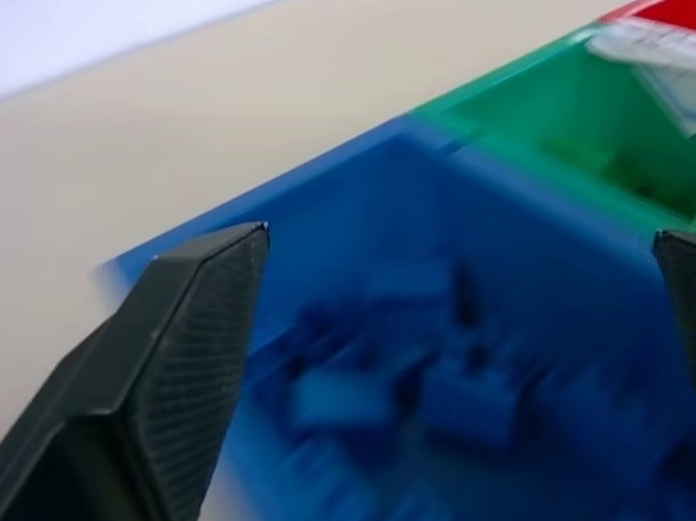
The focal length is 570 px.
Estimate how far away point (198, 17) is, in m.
0.528
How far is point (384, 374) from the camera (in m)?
0.198
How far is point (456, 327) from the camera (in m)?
0.207
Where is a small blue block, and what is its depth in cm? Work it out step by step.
Position in the image: (373, 410)
Opposite edges: (293, 400), (394, 400)
Apparent span = 394 - 293 = 101 px
Actual span ≈ 3.3 cm
Distance = focal length * actual span / apparent span = 570 * 3.3 / 101 = 18.6 cm
